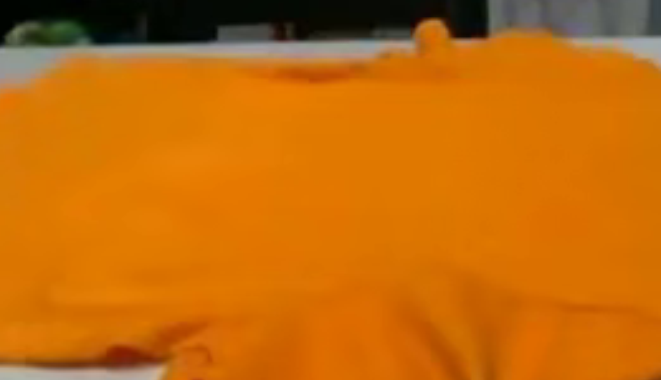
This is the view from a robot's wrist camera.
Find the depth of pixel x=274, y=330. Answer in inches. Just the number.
11.6
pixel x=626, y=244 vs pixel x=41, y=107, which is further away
pixel x=41, y=107
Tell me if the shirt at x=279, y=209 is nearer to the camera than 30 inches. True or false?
true
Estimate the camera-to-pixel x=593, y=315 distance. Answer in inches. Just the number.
11.3
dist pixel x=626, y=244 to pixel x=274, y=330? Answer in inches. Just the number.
6.2
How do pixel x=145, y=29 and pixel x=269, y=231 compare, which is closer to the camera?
pixel x=269, y=231
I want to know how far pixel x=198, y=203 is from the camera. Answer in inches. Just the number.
17.2
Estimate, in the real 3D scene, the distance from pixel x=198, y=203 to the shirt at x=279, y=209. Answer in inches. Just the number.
1.8
